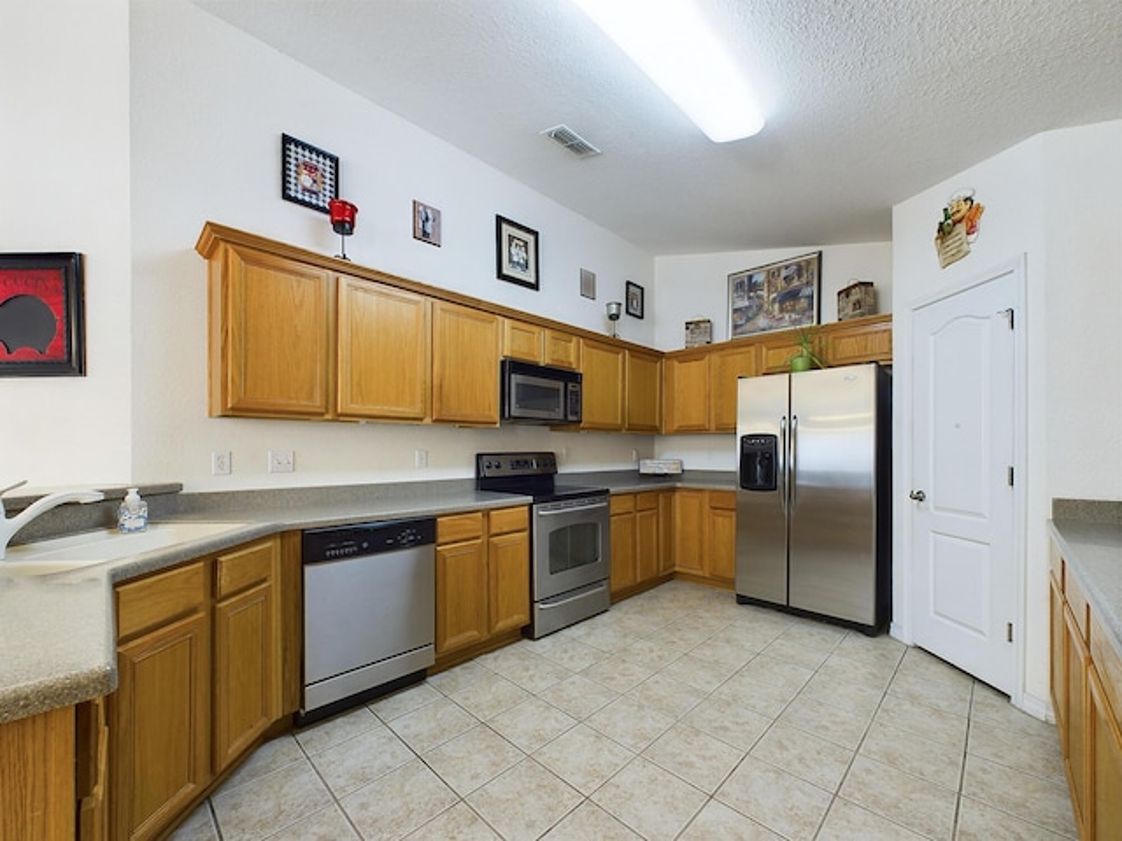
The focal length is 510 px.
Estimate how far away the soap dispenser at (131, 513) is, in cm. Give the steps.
Edge pixels: (132, 487), (132, 533)
True size ≈ 17.0 cm
Size in pixels = 533 − 487 = 46 px
Depth = focal length × true size ÷ size in pixels = 510 × 17.0 ÷ 46 = 188.5 cm
